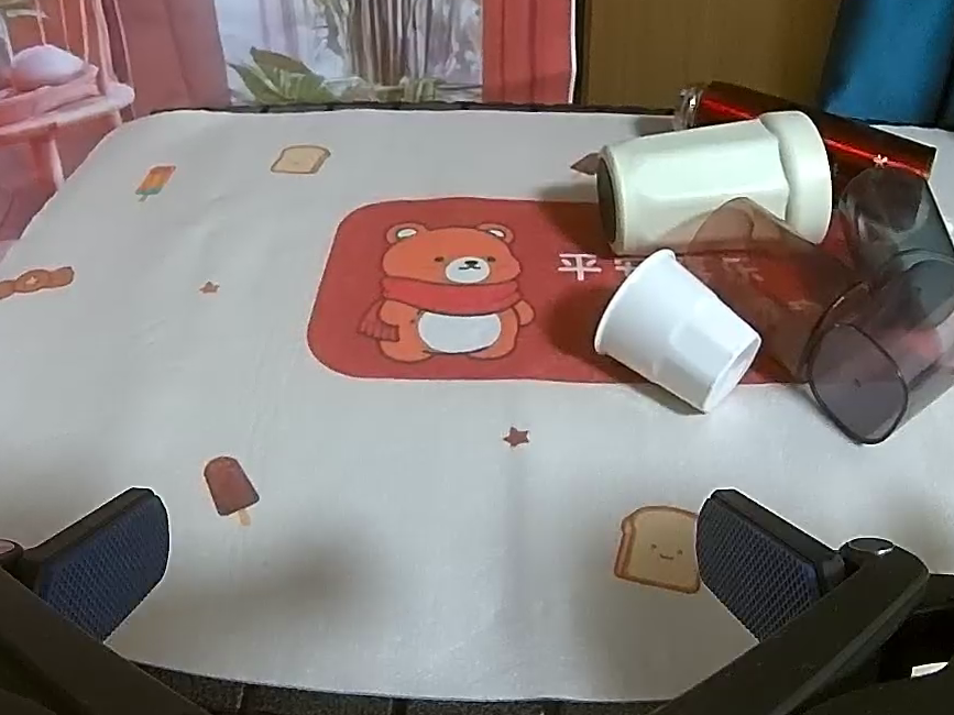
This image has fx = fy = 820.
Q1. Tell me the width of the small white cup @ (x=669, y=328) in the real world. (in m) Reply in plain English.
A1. The width of the small white cup @ (x=669, y=328) is 0.053 m.

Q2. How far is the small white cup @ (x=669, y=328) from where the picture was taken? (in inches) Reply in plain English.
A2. The z-distance from the camera to the small white cup @ (x=669, y=328) is 15.0 in.

